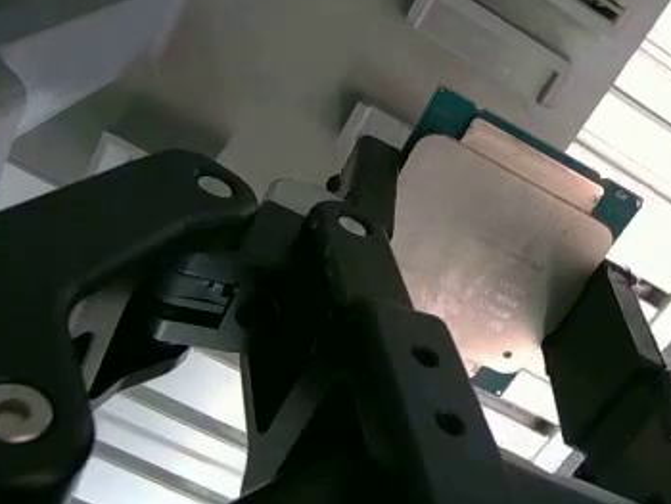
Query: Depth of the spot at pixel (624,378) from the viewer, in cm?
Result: 12.1 cm
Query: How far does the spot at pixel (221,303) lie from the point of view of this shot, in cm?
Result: 10.7 cm
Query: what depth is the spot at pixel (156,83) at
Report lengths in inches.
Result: 11.0 in
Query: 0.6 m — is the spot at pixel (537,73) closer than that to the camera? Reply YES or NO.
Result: YES
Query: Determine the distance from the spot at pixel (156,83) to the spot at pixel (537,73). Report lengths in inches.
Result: 5.3 in
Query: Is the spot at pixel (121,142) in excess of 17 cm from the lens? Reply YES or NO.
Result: YES
